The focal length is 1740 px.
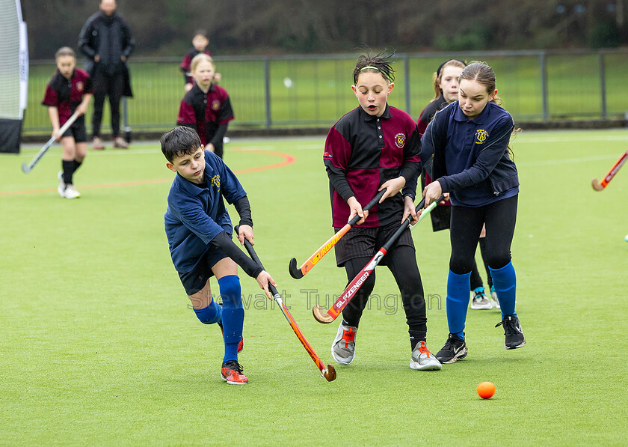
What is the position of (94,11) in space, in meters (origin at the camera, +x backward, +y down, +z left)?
(-75.44, -9.15, 9.49)

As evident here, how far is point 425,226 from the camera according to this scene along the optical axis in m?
15.8

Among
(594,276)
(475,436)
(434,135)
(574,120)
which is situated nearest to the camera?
(475,436)

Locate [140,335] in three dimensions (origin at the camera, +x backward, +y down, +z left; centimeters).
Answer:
(-939, 60, 93)

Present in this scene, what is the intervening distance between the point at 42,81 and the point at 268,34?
126 feet

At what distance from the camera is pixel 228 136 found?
34437 millimetres

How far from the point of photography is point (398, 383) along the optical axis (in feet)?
25.1

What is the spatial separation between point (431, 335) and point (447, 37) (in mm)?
64103

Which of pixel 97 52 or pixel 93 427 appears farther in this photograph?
pixel 97 52

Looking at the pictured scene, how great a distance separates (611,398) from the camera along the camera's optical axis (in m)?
7.10

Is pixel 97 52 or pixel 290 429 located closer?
pixel 290 429

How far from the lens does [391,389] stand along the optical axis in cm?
752

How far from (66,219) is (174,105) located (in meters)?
21.4

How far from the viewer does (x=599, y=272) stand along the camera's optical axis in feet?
39.1

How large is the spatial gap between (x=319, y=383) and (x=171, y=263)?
5.21m

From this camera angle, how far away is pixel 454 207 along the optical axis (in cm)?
856

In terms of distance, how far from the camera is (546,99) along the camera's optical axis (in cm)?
3622

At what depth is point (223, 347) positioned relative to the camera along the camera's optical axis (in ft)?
29.3

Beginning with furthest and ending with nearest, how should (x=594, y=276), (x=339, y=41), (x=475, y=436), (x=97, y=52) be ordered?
(x=339, y=41), (x=97, y=52), (x=594, y=276), (x=475, y=436)

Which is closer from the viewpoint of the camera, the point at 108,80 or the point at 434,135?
the point at 434,135

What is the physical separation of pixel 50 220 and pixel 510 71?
2285cm

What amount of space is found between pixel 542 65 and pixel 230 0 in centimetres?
4434

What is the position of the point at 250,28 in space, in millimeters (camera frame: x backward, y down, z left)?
(-77500, -8640, 2841)
